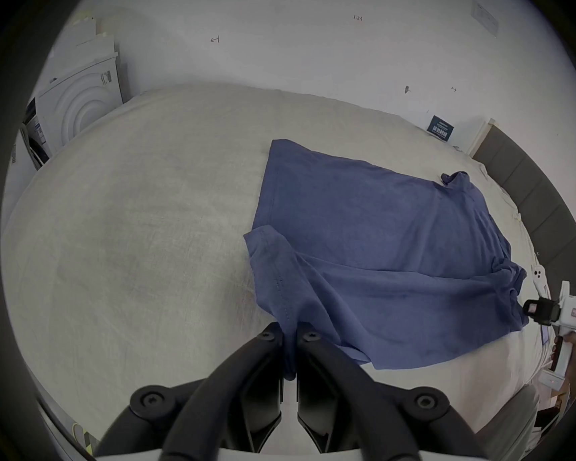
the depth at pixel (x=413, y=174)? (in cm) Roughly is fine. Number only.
38
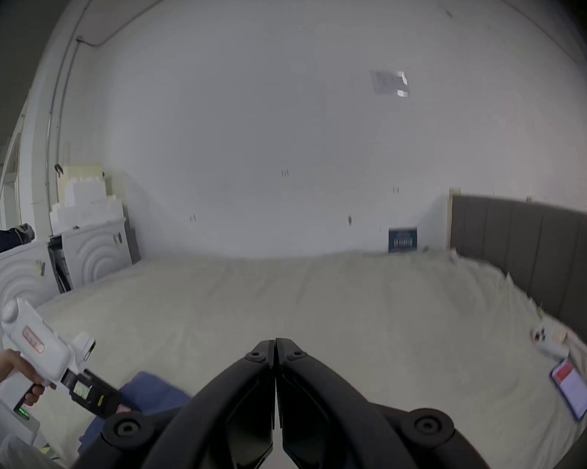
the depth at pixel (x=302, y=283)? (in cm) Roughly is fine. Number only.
78
